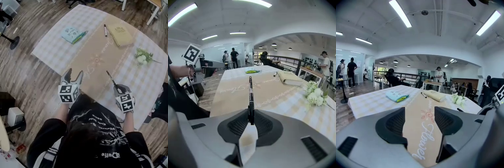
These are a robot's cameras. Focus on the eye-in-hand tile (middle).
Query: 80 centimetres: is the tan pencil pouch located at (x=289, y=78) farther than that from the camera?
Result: No
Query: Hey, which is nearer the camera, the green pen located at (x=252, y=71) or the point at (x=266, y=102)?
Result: point at (x=266, y=102)
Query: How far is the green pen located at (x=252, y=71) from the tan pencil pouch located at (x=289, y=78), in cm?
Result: 36.7
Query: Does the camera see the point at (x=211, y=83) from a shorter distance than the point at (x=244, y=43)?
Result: Yes
